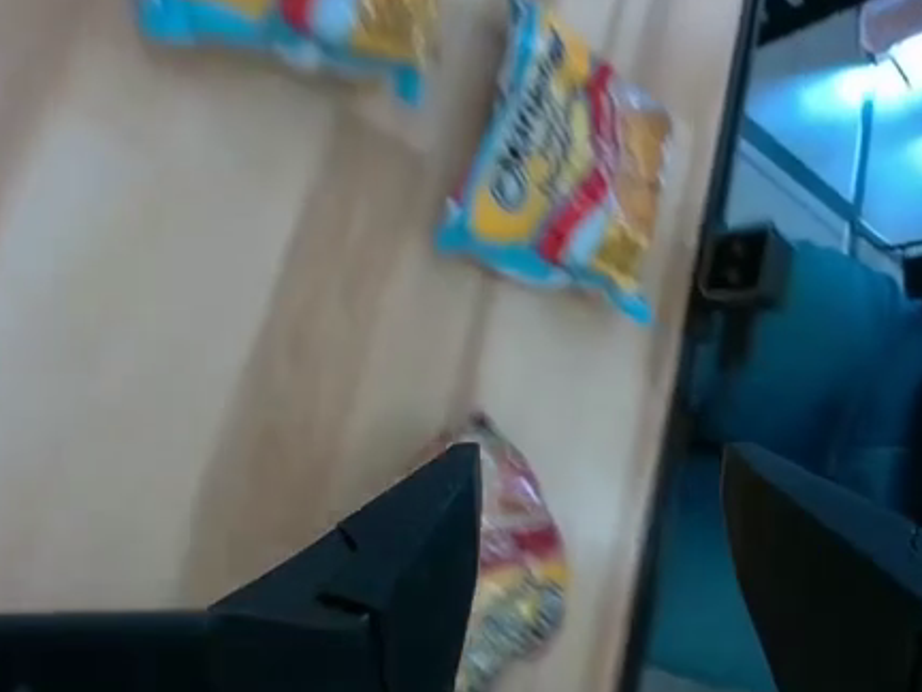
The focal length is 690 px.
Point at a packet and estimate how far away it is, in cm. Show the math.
Pixel: (340, 18)
Opposite edges: (144, 34), (436, 34)
Size in the image = 436 - 144 = 292 px
True size ≈ 10.5 cm
Distance from the camera = focal length * true size / size in the image = 690 * 10.5 / 292 = 24.8 cm
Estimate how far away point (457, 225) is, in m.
0.308
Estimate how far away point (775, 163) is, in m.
2.064
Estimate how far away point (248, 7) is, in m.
0.242
